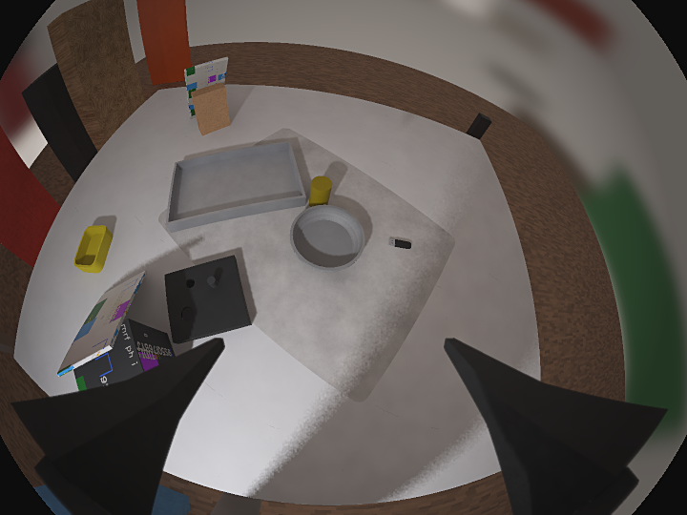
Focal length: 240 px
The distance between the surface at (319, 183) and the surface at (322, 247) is 113 millimeters.
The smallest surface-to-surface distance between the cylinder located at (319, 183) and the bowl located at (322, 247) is 9 millimeters.
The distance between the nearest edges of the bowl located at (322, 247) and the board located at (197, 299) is 95 millimeters.
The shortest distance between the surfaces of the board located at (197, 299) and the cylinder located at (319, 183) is 171 millimeters.
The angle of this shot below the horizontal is 62°.
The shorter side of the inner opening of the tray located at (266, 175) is 162 millimeters.
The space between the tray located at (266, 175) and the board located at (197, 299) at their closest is 85 millimeters.
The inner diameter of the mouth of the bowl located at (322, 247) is 117 millimeters.
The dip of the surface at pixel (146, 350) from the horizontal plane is 90°.
